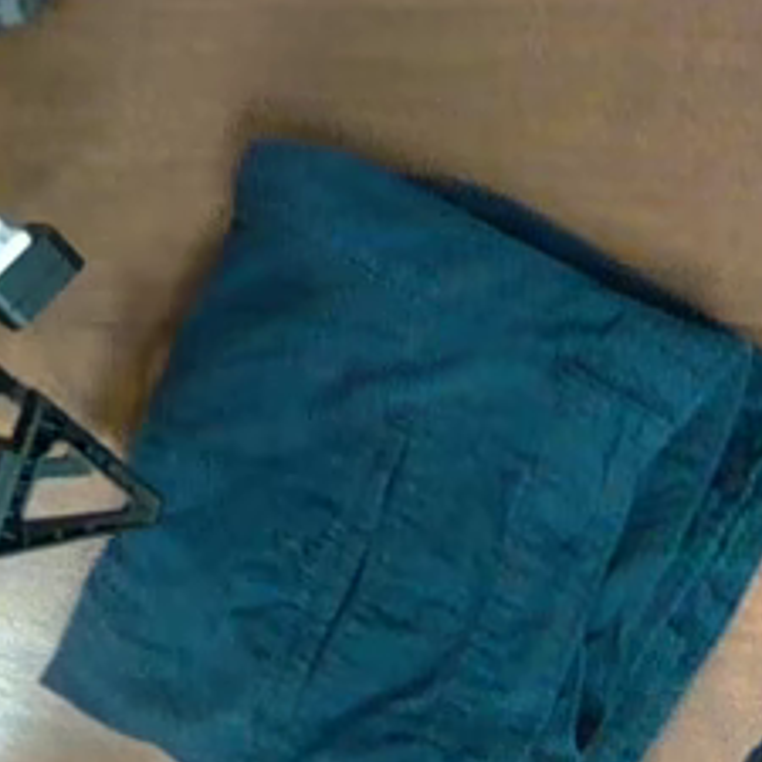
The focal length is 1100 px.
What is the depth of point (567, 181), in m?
0.48
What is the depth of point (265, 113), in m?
0.55
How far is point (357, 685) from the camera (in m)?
0.48
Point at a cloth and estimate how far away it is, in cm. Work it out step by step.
Pixel: (475, 455)
Opposite edges: (168, 372), (679, 691)
Size in the image = sqrt((679 - 168)^2 + (691 - 372)^2) = 602 px
Actual size: about 25.7 cm
Depth = focal length * actual size / size in the image = 1100 * 25.7 / 602 = 47.0 cm
